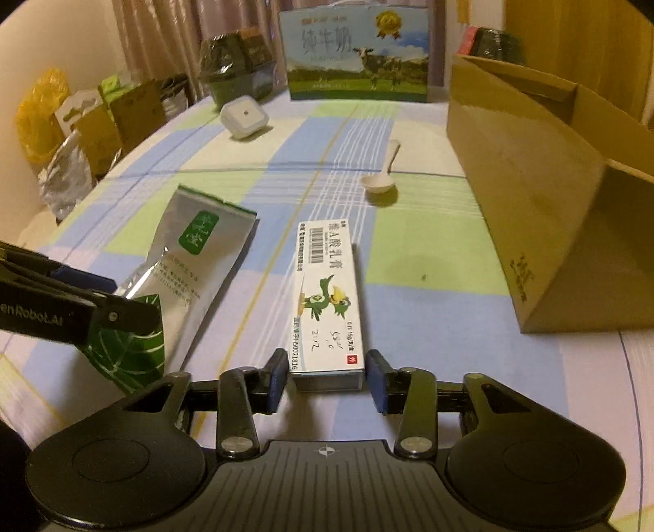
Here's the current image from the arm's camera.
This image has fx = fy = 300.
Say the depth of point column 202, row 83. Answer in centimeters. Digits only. 48.3
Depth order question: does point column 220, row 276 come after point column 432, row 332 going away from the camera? Yep.
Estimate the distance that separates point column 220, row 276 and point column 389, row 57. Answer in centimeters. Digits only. 49.5
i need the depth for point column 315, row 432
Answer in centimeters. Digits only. 15.1
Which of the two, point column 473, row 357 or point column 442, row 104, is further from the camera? point column 442, row 104
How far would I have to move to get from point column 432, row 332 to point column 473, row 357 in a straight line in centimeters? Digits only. 3.2
